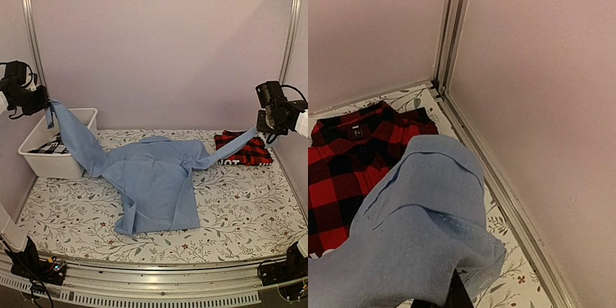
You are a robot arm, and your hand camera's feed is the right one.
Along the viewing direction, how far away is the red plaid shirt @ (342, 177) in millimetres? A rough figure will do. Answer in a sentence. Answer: Its depth is about 325 millimeters.
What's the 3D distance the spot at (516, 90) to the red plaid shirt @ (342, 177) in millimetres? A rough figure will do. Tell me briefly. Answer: Looks like 288 millimeters.
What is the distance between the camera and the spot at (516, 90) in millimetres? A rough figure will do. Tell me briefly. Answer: Somewhere near 361 millimeters.
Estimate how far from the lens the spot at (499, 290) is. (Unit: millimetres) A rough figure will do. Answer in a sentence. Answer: I'd say 335 millimeters.
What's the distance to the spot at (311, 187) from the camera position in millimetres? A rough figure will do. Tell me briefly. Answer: Depth: 310 millimeters.
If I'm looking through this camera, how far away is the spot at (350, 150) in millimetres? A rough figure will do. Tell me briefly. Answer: Close to 352 millimeters.
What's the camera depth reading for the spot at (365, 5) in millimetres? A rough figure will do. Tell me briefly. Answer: Maybe 320 millimeters.
